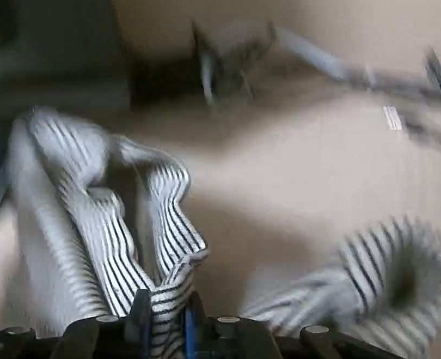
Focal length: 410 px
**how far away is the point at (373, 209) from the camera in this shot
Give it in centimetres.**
29.2 centimeters

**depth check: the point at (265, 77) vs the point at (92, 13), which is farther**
the point at (265, 77)

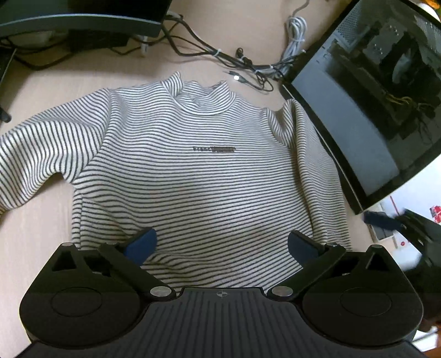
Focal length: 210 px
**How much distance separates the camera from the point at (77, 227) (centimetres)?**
11.5 centimeters

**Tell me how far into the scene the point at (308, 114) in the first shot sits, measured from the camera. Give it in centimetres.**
40.0 centimeters

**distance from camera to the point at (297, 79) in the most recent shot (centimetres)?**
40.9 centimeters

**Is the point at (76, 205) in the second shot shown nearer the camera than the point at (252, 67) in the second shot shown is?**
yes

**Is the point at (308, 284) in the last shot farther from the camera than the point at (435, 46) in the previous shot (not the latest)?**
no

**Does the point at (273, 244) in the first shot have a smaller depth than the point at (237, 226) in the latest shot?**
no

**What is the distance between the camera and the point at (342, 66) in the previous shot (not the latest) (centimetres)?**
40.7 centimeters

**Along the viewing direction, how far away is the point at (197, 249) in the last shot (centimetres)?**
14.6 centimeters

